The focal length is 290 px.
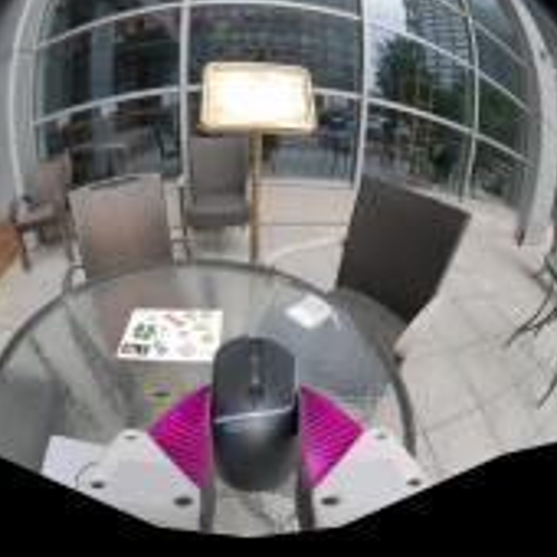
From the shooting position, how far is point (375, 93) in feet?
8.223

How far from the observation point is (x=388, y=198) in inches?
45.08

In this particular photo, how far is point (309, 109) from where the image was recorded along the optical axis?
3.236ft

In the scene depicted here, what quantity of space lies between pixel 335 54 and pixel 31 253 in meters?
3.915

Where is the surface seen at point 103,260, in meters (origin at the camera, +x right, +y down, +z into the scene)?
(-0.860, -0.090, 1.226)

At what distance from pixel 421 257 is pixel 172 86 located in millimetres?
2626

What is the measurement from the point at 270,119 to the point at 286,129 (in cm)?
7.2

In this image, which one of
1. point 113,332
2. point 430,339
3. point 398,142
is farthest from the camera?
point 398,142

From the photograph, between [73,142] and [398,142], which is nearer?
[73,142]

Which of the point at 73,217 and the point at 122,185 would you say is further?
the point at 122,185

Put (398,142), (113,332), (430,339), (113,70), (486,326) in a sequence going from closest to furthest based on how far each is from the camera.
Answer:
(113,332) < (430,339) < (486,326) < (113,70) < (398,142)

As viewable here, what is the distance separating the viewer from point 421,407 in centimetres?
126.1

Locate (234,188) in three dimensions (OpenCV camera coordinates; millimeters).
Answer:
(-395, -830, 2527)

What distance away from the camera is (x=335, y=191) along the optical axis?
3.027m

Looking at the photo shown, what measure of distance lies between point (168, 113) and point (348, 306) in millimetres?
2531

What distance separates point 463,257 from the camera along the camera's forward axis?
9.252ft

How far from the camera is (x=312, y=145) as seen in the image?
2912mm

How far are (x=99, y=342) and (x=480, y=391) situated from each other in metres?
1.902

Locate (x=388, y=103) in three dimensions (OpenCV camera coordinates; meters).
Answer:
(1.234, -1.865, 2.492)

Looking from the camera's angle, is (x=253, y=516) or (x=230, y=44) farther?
(x=230, y=44)

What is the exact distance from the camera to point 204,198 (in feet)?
7.942

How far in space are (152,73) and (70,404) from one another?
9.622 ft

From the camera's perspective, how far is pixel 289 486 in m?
0.337
